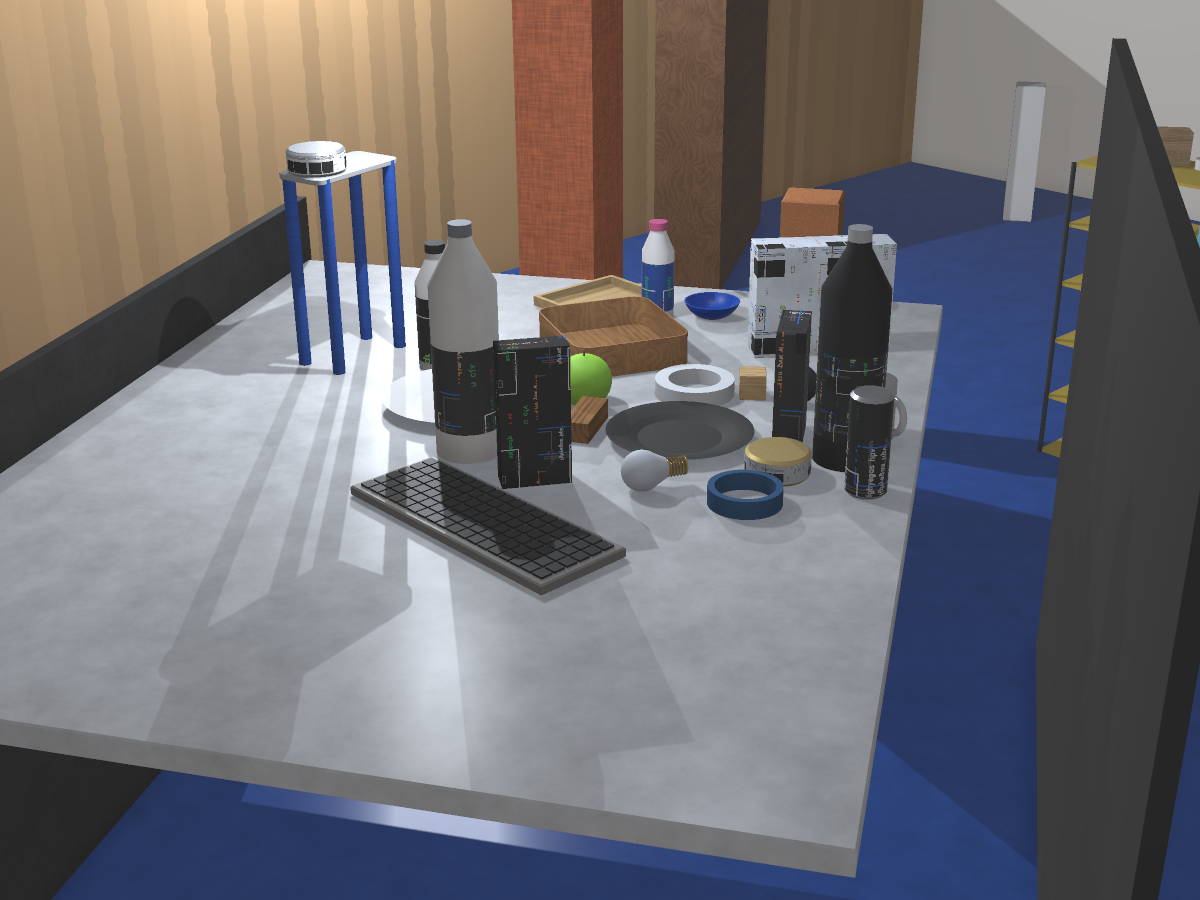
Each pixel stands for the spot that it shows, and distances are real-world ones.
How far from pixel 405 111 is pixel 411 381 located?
2423mm

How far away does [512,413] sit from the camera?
74.66 inches

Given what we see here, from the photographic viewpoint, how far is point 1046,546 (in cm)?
316.8

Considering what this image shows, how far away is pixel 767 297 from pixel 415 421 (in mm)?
572

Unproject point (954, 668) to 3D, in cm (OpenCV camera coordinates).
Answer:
(63.2, 39.0, 274.4)

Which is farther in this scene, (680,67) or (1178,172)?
(680,67)

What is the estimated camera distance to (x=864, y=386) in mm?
1884

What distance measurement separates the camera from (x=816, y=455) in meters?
2.00

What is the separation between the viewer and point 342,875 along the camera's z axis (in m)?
2.24

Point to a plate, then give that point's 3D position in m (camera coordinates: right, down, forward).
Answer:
[680,429], at (0.110, -0.028, 2.095)

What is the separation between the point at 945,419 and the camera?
3.78m

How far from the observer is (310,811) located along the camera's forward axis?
238.2 centimetres

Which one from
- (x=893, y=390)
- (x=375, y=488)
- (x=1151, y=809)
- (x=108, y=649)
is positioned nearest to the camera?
(x=1151, y=809)

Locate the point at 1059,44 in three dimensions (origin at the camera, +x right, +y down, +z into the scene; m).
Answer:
(1.673, -1.476, 5.599)

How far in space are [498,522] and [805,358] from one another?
46.6 cm

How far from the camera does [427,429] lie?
2112mm

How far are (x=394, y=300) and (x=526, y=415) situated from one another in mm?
559

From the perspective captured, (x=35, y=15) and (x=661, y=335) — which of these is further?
(x=35, y=15)
